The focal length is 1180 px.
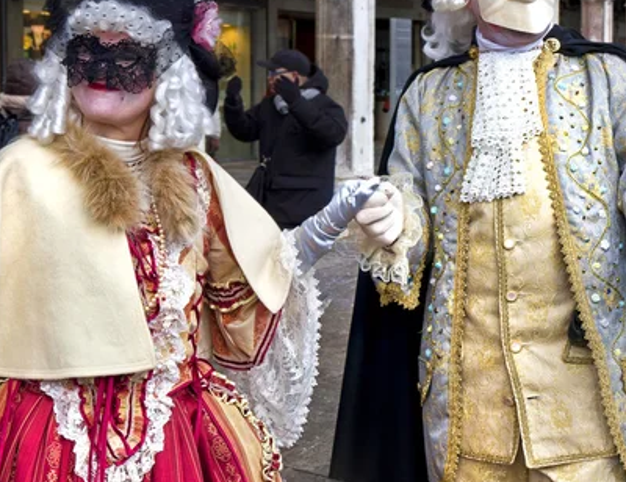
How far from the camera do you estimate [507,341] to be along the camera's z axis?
2.62m

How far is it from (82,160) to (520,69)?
1.02 m

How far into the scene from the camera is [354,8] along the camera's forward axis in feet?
36.8

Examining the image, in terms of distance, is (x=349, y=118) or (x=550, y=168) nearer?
(x=550, y=168)

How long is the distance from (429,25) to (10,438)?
142 centimetres

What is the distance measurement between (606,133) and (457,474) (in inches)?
33.6

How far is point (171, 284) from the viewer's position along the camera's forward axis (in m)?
2.55

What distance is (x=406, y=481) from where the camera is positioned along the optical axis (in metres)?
2.90

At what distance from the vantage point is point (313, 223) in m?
2.70

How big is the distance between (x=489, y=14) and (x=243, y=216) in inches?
28.8

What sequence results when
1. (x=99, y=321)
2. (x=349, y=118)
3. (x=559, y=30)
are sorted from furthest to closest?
(x=349, y=118) > (x=559, y=30) > (x=99, y=321)

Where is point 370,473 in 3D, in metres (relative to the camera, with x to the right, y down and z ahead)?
(0.14, 0.58, 2.96)

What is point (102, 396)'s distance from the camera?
98.3 inches

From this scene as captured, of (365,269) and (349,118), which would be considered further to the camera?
(349,118)

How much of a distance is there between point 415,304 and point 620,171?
0.56 m

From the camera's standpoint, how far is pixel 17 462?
2443 mm

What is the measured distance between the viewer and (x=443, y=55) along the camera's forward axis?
2929mm

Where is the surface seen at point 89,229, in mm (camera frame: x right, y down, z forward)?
(-458, -24, 2422)

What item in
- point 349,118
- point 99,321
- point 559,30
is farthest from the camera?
point 349,118

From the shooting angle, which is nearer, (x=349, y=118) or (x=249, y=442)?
(x=249, y=442)

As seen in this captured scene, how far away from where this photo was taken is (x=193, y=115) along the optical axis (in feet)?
8.45

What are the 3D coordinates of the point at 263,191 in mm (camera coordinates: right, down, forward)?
(-300, -300, 7175)

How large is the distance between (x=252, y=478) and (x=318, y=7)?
9260mm
